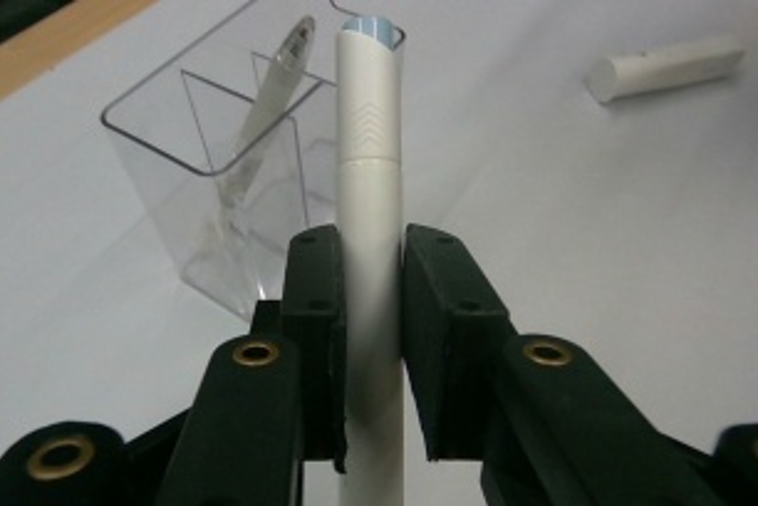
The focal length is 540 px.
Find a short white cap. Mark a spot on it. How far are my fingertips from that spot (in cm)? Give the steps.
Where the fingertips would meet: pixel (383, 328), depth ≈ 11.2 cm
Short white cap: pixel (665, 68), depth ≈ 32.3 cm
Forward = object depth - fingertip depth = 32.3 - 11.2 = 21.1 cm
Right of the fingertips ≈ 19.2 cm
Down from the fingertips ≈ -14.5 cm
Straight-line distance = sqrt(forward^2 + right^2 + down^2) = sqrt(21.1^2 + 19.2^2 + (-14.5)^2) = 32.0 cm
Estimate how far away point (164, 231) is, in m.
0.238
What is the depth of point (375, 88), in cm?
8.8
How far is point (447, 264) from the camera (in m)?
0.094
